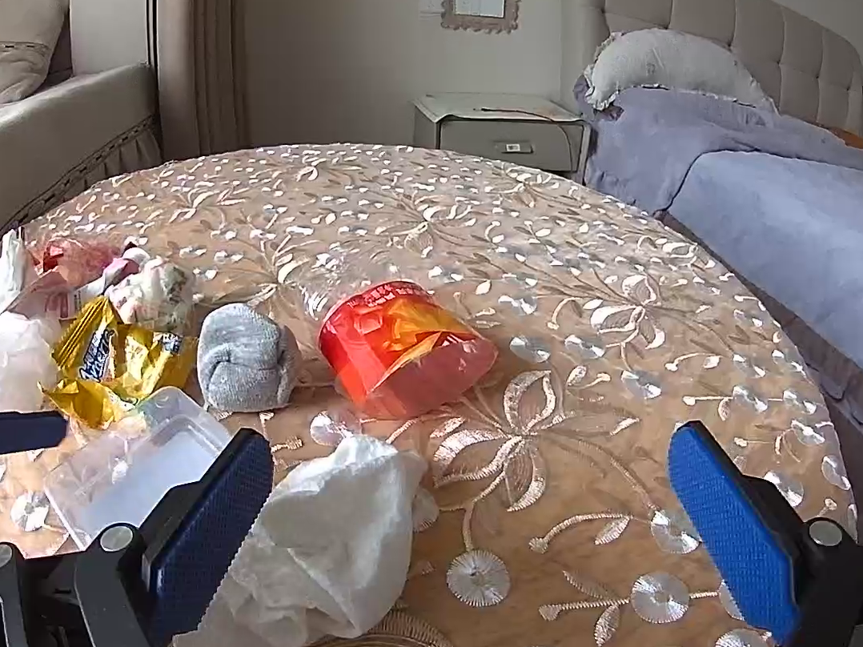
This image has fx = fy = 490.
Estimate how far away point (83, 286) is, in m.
0.269
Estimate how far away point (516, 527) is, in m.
0.187
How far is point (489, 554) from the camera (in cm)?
17.5
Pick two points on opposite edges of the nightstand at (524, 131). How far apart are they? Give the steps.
Real size ≈ 54.4 cm
Endpoints: (413, 107), (587, 145)
Size in pixels = √((587 - 413)² + (145 - 107)²) = 178 px
